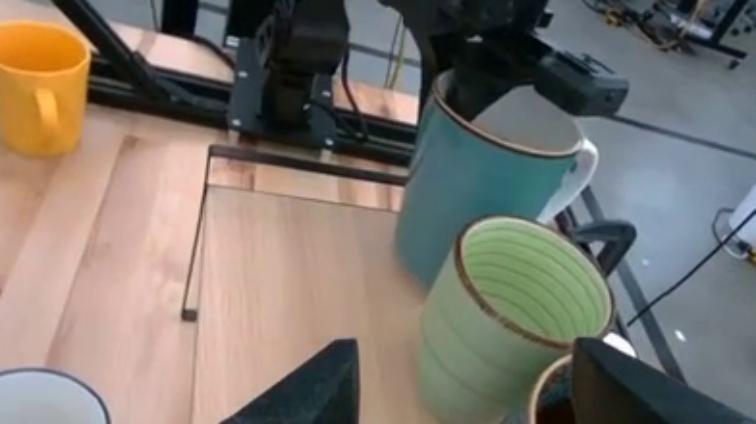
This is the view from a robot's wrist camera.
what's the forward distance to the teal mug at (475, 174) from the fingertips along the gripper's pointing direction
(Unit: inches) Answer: Something like 10 inches.
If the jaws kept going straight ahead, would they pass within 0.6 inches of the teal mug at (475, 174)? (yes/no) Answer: No.
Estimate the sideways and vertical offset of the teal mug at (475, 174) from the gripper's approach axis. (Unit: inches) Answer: Go 1 inch to the right and 1 inch down.
